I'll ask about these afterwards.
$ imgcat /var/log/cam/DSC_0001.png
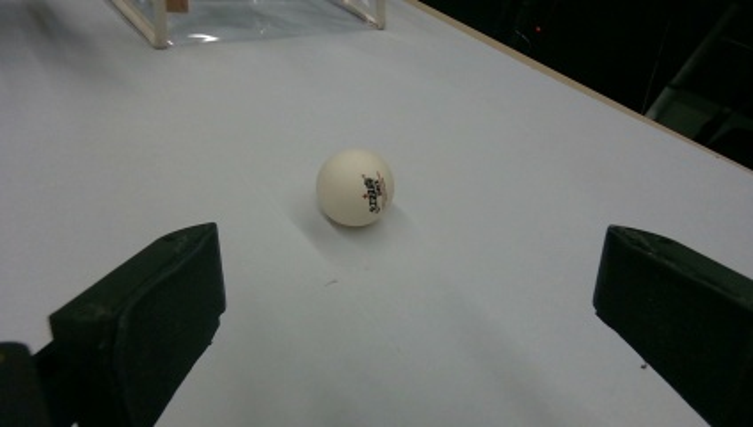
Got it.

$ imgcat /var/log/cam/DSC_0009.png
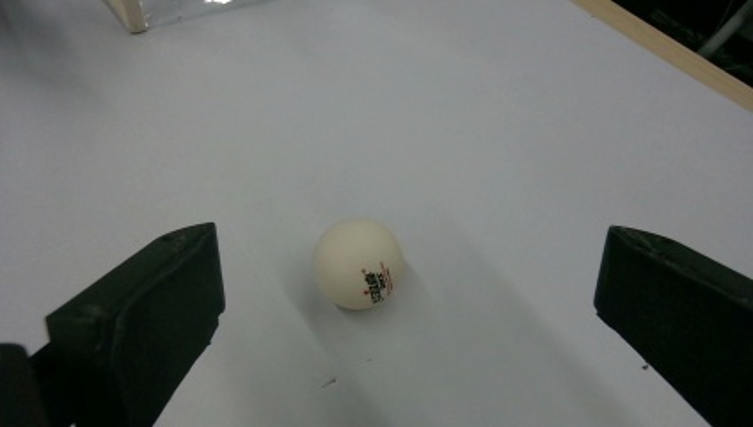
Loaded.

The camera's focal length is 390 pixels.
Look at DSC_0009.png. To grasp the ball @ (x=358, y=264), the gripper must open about 0.038 m.
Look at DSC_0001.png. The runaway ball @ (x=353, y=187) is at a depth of 0.179 m.
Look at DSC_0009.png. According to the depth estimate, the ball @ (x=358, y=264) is 0.152 m from the camera.
